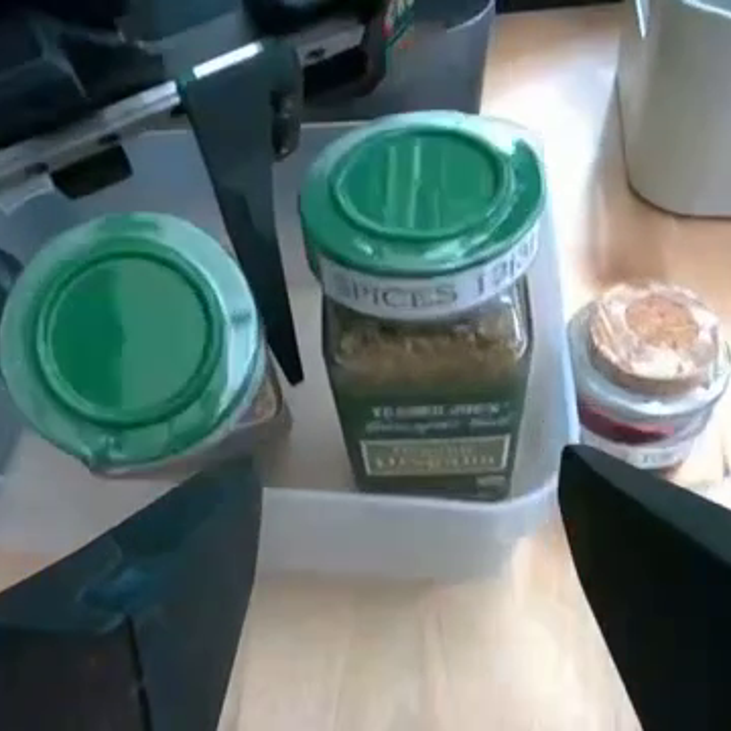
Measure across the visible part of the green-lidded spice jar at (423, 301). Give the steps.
True span ~ 3.8 cm
Edges: (325, 293), (529, 311)
Span in the image = sqrt((529 - 325)**2 + (311 - 293)**2) = 205 px
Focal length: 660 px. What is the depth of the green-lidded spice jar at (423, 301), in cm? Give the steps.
Distance = focal length * true span / span in the image = 660 * 3.8 / 205 = 12.2 cm
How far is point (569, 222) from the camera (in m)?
0.265
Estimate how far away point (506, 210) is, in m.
0.110
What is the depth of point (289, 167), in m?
0.239
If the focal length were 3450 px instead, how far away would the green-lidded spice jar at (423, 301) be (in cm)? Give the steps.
Distance = focal length * true span / span in the image = 3450 * 3.8 / 205 = 64.0 cm
